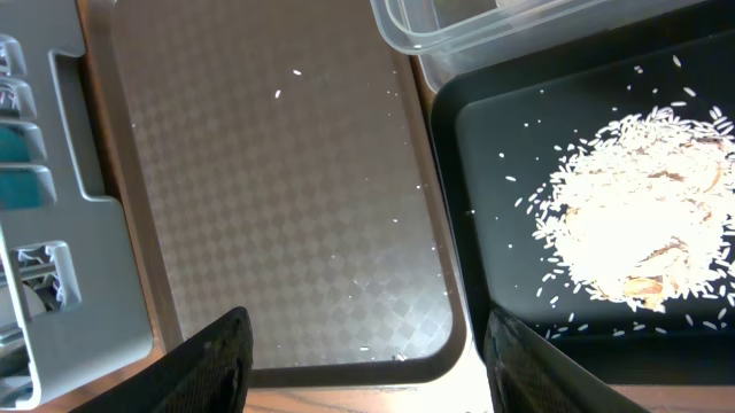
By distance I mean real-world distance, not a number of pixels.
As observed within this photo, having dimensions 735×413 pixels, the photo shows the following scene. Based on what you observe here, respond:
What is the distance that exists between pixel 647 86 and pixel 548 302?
5.61 inches

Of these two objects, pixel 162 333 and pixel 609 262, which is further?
pixel 162 333

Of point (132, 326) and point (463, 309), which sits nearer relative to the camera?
point (463, 309)

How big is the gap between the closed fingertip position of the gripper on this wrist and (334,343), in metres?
0.228

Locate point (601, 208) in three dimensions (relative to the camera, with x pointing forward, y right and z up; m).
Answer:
(0.226, 0.145, -0.002)

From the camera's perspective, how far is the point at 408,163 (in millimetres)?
269

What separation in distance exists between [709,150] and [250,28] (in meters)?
0.324

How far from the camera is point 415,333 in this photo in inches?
11.00

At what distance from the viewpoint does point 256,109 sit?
12.27 inches

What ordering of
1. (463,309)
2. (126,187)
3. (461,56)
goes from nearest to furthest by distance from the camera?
(461,56) → (463,309) → (126,187)

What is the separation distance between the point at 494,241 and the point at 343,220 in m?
0.112

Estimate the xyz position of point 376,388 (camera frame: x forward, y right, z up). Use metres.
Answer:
(0.293, 0.010, -0.145)

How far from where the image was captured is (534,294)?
0.246 metres

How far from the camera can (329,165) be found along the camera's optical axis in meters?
0.293

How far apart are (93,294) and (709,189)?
475 millimetres

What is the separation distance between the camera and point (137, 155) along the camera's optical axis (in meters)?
0.368

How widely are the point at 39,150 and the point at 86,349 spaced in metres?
0.184

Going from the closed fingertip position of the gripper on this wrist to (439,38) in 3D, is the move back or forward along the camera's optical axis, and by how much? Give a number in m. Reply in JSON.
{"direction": "forward", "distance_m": 0.063}

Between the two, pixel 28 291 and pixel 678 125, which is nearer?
pixel 678 125

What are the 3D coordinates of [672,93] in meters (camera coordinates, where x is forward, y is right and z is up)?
(0.210, 0.175, 0.063)

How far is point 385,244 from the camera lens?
11.09 inches

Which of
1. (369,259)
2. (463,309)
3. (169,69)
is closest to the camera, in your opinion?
(463,309)

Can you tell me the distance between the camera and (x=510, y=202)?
24.7cm

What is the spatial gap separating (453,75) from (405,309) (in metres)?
0.171

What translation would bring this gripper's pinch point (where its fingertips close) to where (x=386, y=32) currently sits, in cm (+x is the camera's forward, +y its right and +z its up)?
(7.1, 1.0, 11.2)

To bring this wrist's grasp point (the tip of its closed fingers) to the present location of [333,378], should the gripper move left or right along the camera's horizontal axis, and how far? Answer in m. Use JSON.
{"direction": "left", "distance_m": 0.025}

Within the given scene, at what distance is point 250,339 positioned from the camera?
96 mm
